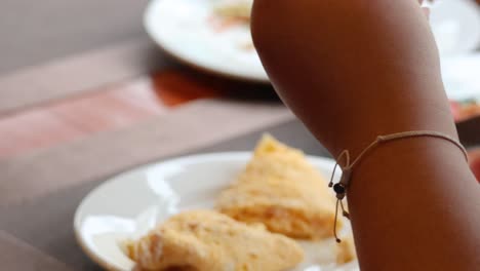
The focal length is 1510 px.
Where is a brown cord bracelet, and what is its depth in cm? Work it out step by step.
Pixel: (378, 141)
Opposite edges: (333, 190), (437, 131)
Span in the image = sqrt((437 - 333)**2 + (190 - 131)**2) = 120 px
Physical span ~ 5.0 cm
Distance = focal length * physical span / span in the image = 1510 * 5.0 / 120 = 62.9 cm
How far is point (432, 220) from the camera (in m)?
0.601
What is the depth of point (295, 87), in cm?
64.1
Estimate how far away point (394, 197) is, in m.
0.610
